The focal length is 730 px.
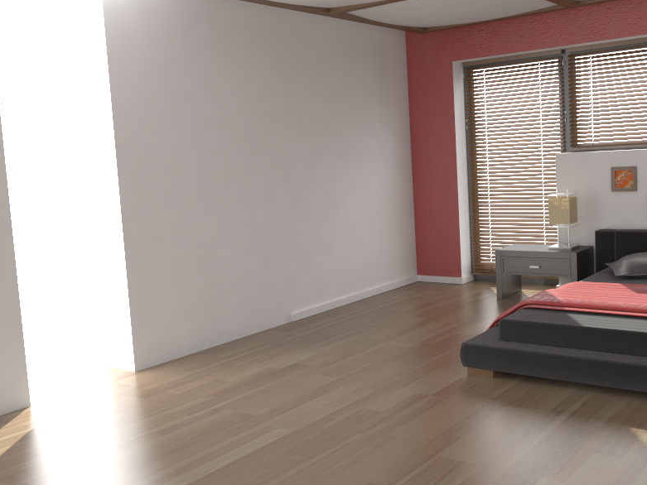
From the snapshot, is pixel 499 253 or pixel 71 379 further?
pixel 499 253

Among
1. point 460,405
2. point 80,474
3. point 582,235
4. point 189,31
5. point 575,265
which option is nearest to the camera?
point 80,474

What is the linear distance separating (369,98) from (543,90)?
1.54 m

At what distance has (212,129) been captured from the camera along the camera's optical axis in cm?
516

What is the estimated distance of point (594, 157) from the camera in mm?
5964

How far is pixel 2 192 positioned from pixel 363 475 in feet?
8.10

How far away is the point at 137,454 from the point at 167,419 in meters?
0.44

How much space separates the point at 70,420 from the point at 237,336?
1.68 meters

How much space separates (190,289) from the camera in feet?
16.5

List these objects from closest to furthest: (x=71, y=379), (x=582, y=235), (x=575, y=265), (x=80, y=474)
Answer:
1. (x=80, y=474)
2. (x=71, y=379)
3. (x=575, y=265)
4. (x=582, y=235)

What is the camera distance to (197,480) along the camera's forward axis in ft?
9.98

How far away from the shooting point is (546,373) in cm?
386

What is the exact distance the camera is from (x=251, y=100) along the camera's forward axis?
5448mm

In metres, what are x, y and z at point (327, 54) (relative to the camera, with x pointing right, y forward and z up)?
(0.04, 6.13, 1.58)

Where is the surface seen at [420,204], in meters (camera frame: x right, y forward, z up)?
(0.95, 7.19, 0.37)

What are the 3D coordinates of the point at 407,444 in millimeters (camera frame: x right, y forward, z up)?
(371, 3258, -893)

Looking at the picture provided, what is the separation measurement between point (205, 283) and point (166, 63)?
4.95ft

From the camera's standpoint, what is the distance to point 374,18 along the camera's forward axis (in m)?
5.84

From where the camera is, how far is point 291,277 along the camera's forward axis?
585cm

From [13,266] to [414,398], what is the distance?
89.9 inches

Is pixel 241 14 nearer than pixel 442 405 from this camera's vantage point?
No

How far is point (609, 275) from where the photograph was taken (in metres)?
5.29
